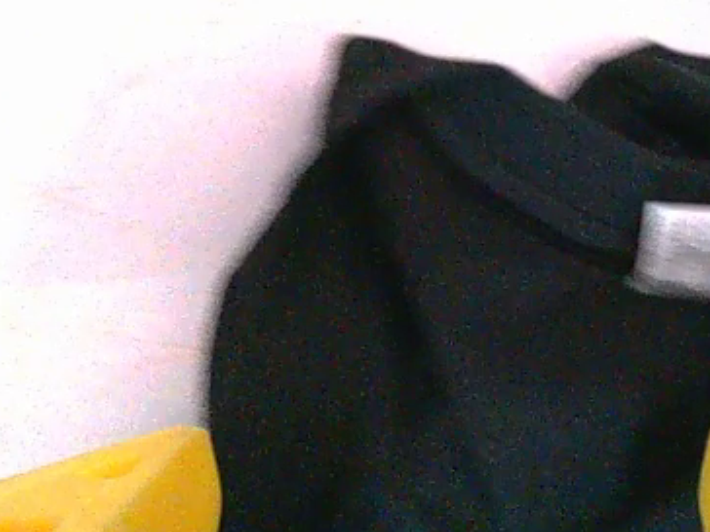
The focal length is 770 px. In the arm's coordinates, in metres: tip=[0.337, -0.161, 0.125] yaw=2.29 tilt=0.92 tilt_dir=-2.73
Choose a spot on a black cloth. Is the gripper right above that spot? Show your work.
Black cloth: at (461, 423)
Where the gripper would land: (328, 486)
Gap right in the picture: about 0.027 m
Gap up in the picture: about 0.012 m
Picture right, in the arm's axes = (cos(yaw), sin(yaw)) = (cos(2.29), sin(2.29)) = (-0.659, 0.752)
Picture up, in the arm's axes = (-sin(yaw), cos(yaw)) = (-0.752, -0.659)
Move = gap right * picture right + gap up * picture up = 0.027 * (-0.659, 0.752) + 0.012 * (-0.752, -0.659) = (-0.027, 0.012) m
New position = tip + move = (0.337, -0.161) + (-0.027, 0.012) = (0.310, -0.149) m
Distance to move = sqrt((-0.027)^2 + 0.012^2) = 0.030 m
Lined up (within 0.02 m)? 0.030 >= 0.02, so no
